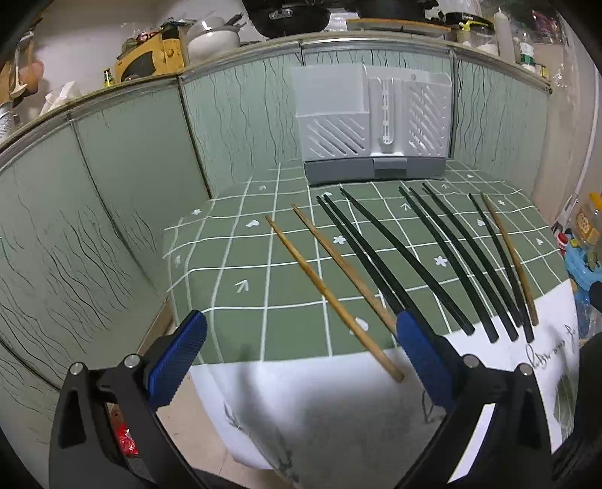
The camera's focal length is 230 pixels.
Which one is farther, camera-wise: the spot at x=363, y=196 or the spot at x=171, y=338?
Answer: The spot at x=363, y=196
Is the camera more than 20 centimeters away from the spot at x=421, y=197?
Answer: Yes
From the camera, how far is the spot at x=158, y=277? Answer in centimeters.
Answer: ~64.7 centimeters
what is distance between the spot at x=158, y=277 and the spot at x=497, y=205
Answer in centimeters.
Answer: ~87.4 centimeters
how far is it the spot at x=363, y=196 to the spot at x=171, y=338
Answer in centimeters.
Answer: ~28.2 centimeters
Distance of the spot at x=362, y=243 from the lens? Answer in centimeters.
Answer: ~22.9 centimeters
